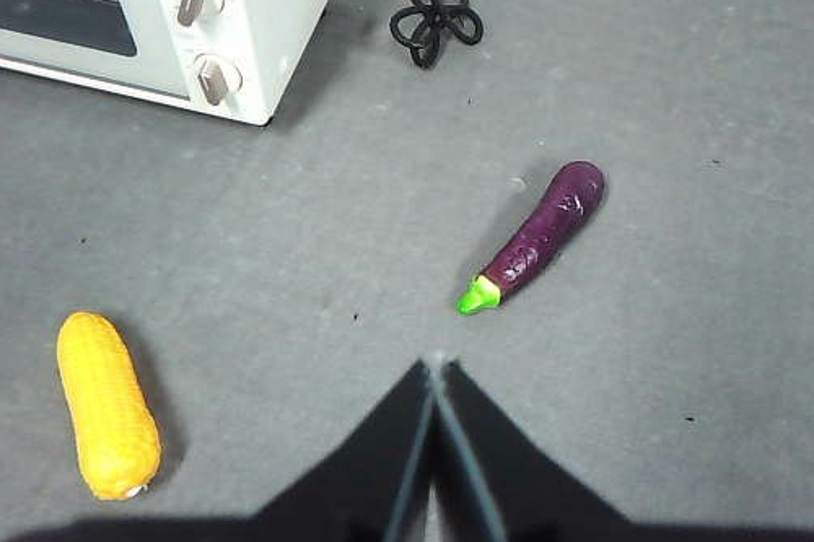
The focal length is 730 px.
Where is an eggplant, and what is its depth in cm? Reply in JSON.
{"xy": [575, 192], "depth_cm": 56.6}
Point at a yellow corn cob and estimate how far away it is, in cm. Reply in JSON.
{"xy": [114, 428], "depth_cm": 44.2}
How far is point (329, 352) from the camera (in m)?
0.52
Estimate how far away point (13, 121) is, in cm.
61.6
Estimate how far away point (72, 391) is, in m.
0.46
